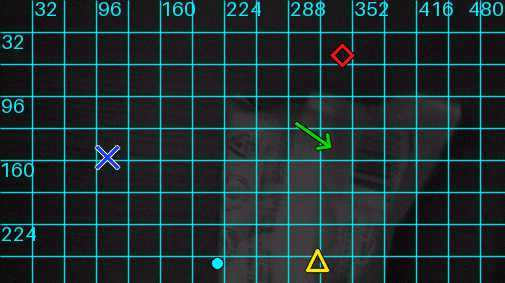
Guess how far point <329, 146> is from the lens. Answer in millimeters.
153 mm

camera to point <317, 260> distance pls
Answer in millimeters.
148 mm

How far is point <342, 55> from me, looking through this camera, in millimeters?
193 mm

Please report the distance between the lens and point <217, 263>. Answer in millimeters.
199 mm

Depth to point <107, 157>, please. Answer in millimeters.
214 mm

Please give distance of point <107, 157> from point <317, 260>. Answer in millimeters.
113 mm

